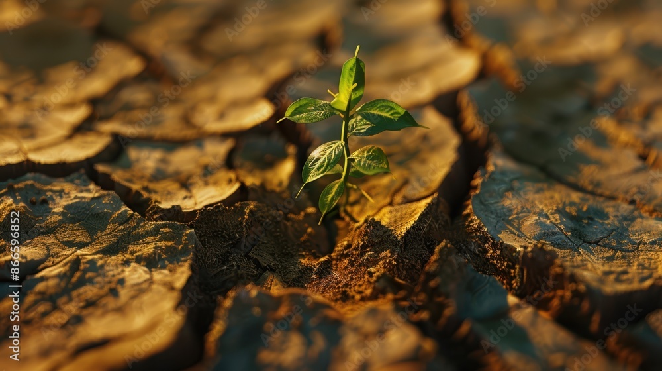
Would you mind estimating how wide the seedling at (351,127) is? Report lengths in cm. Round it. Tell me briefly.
From the image, the width of the seedling at (351,127) is estimated at 6 cm.
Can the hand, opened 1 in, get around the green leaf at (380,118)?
yes
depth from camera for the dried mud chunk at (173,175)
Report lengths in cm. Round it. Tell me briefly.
The dried mud chunk at (173,175) has a depth from the camera of 38 cm.
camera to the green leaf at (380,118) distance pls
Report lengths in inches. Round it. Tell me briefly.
The green leaf at (380,118) appears at a camera distance of 13 in.
